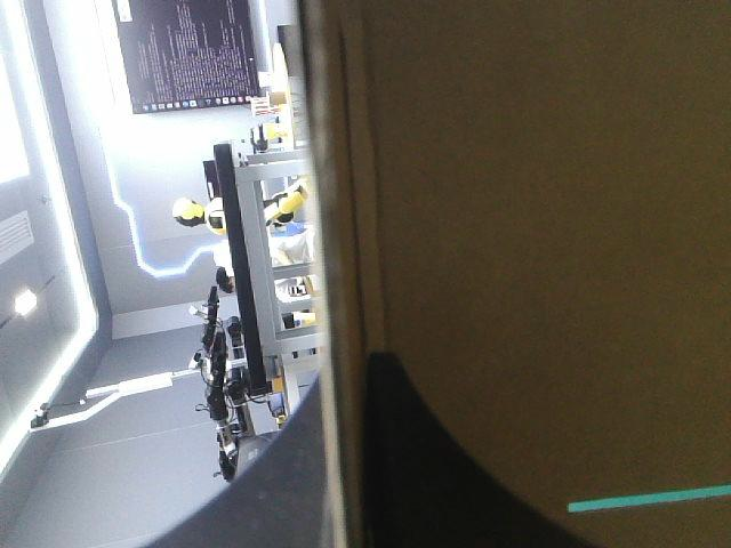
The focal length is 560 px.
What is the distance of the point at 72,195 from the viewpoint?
4.27m

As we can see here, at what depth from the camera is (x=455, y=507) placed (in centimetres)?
6.6

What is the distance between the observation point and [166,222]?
4.51 meters

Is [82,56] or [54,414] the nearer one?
[54,414]

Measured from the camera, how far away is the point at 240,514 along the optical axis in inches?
2.52

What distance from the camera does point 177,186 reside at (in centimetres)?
446.2

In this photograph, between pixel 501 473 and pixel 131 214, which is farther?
pixel 131 214

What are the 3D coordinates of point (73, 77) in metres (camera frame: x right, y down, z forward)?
(-2.132, -1.256, 4.234)

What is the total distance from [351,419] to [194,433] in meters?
3.93

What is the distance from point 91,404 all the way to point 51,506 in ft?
5.18

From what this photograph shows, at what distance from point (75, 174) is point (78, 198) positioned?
0.599 feet

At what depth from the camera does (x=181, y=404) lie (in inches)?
153.59

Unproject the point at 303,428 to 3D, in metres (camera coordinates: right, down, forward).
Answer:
(-0.009, 0.028, 0.086)

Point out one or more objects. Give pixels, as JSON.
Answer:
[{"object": "board", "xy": [547, 170]}]

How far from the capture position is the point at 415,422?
87 mm

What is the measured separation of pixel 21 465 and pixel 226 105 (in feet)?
9.05

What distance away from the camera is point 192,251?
4589 millimetres

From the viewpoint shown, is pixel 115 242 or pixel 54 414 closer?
pixel 54 414
